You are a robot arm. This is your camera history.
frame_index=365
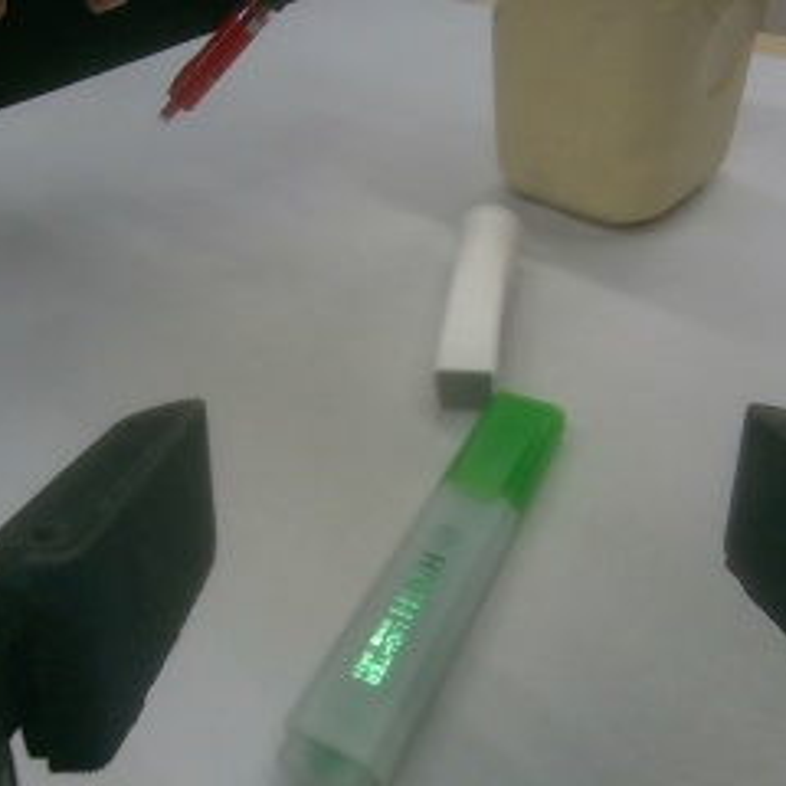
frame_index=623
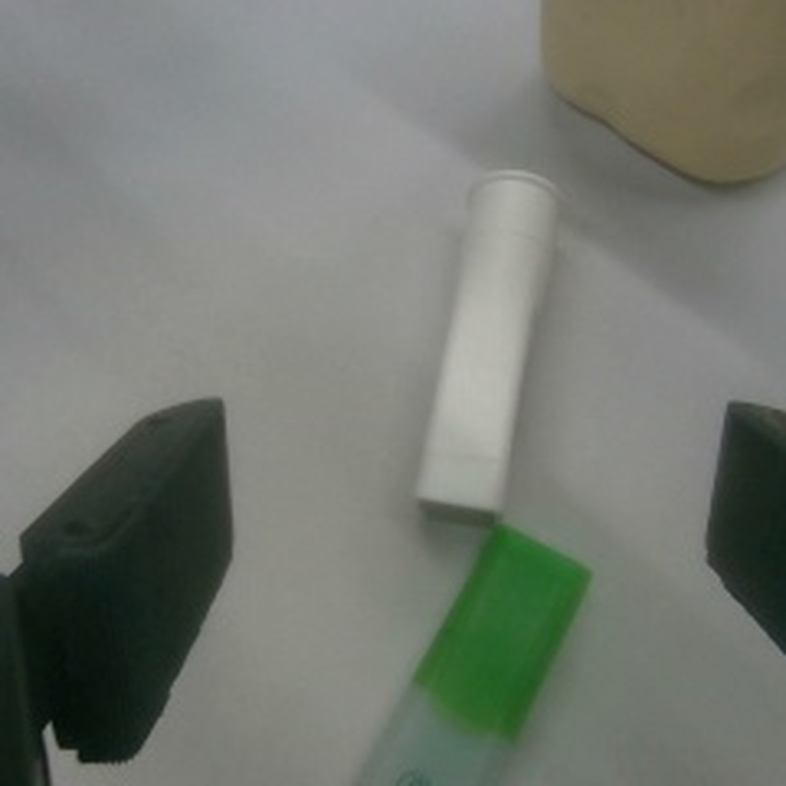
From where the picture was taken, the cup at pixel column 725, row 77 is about 6.7 in away.
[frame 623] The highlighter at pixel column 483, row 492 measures 0.7 in across.
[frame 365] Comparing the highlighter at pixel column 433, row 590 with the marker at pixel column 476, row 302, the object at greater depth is the marker.
